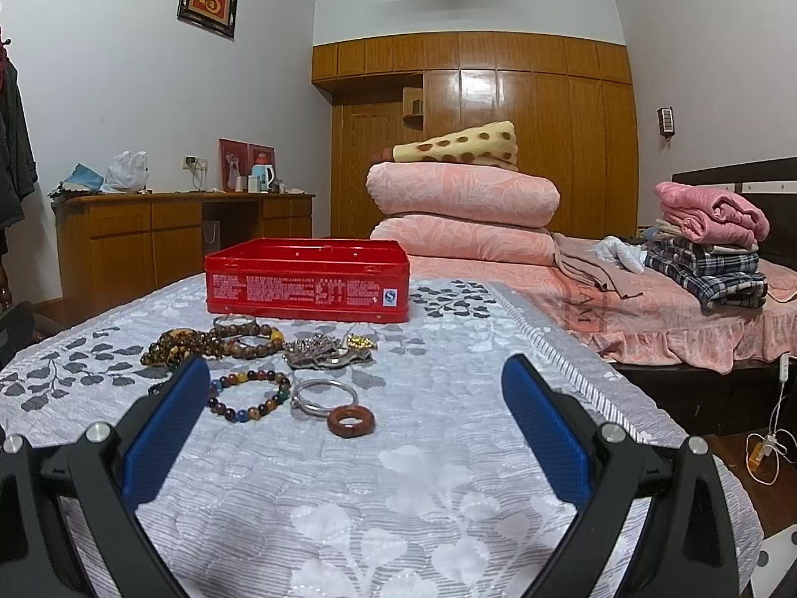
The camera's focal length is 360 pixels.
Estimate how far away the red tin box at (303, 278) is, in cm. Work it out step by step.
Physical size ≈ 23.8 cm
Edges: (205, 276), (409, 282)
Size in pixels = √((409 − 205)² + (282 − 276)²) = 204 px
Depth = focal length × physical size ÷ size in pixels = 360 × 23.8 ÷ 204 = 42.0 cm
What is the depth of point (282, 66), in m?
3.195
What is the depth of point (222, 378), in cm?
23.8
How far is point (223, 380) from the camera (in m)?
0.237
